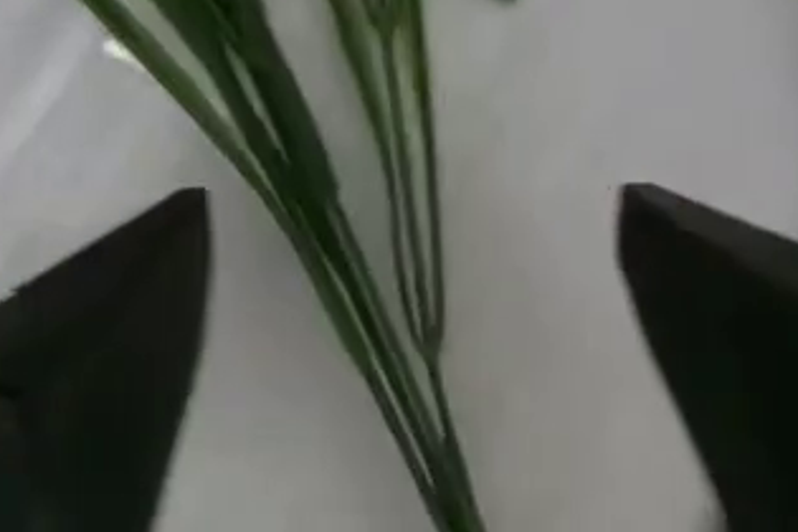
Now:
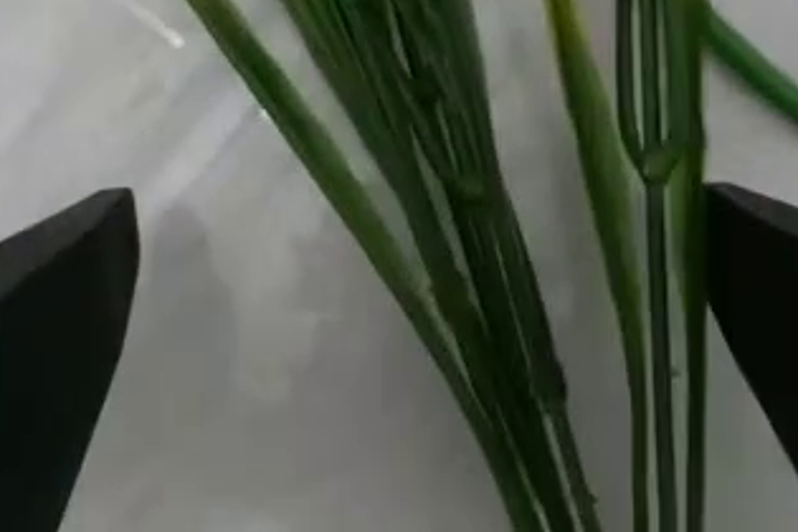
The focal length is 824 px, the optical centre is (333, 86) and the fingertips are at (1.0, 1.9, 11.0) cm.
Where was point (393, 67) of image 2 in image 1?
out of view
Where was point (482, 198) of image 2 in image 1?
[270, 73]
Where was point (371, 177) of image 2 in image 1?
[192, 65]
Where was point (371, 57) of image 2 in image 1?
out of view
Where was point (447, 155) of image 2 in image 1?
[245, 41]
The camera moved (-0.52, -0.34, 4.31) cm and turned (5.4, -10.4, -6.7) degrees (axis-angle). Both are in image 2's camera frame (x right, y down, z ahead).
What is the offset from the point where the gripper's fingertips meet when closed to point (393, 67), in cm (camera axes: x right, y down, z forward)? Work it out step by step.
In image 1: out of view, so can't triangulate
Estimated depth ≈ 12.5 cm
Right of the camera = (x - centre x) × depth / focal length = (393 - 333) × 12.5 / 824 = 0.9 cm
Down from the camera = (y - centre y) × depth / focal length = (67 - 86) × 12.5 / 824 = -0.3 cm
From the fingertips = (right, down, depth) - fingertips = (0.9, -0.3, 12.5) - (1.0, 1.9, 11.0) = (-0.1, -2.2, 1.5) cm
Between the fingers? no
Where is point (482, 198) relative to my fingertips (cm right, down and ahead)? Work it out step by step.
In image 1: (270, 73)
Lens distortion: small
Without the rotation = (270, 73) rotated by (-5.4, 10.4, 6.7) degrees = (417, 152)
Shift in x = 417 - 482 = -65 px
Pixels from centre = 417 - 333 = 84 px
Depth = (focal length × move right - pixels from centre × move ahead) / shift = (824 × (-0.52) - 84 × 4.31) / (-65) = (-428.48 - 362.04) / (-65) = -790.52 / (-65) = 12.2 cm
Right of the camera = (x - centre x) × depth / focal length = (482 - 333) × 12.2 / 824 = 2.2 cm
Down from the camera = (y - centre y) × depth / focal length = (198 - 86) × 12.2 / 824 = 1.7 cm
From the fingertips = (right, down, depth) - fingertips = (2.2, 1.7, 12.2) - (1.0, 1.9, 11.0) = (1.2, -0.2, 1.2) cm
Between the fingers? maybe
